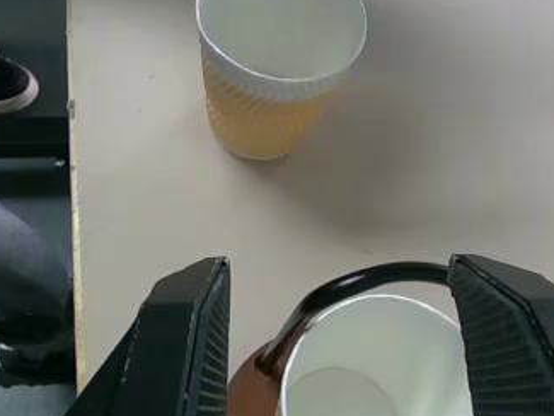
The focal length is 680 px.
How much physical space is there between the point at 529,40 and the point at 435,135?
10.2 centimetres

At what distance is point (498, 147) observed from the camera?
379mm

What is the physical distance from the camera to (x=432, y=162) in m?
0.368

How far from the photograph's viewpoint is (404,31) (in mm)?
401

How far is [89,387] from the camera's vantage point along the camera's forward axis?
0.070 meters

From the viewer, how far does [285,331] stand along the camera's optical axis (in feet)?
0.718

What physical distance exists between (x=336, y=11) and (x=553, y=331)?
25.1 cm

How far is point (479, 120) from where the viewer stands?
38.4 centimetres

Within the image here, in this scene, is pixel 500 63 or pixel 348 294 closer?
pixel 348 294

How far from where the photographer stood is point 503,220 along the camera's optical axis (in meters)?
0.361

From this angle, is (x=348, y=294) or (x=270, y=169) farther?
(x=270, y=169)

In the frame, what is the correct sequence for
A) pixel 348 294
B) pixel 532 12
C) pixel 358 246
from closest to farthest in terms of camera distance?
1. pixel 348 294
2. pixel 358 246
3. pixel 532 12

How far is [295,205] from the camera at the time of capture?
1.137ft

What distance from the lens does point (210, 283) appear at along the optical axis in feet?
0.292

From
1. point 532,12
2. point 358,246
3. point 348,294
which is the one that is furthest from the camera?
point 532,12

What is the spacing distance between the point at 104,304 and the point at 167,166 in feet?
0.255

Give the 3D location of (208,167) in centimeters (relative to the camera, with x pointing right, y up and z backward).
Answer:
(-3.5, 2.1, -34.8)

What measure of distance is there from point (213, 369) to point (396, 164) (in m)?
0.298

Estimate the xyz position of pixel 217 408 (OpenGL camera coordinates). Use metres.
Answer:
(-0.007, -0.024, -0.079)

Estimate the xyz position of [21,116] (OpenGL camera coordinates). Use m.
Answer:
(-0.405, 0.144, -1.058)

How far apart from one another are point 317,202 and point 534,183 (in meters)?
0.125
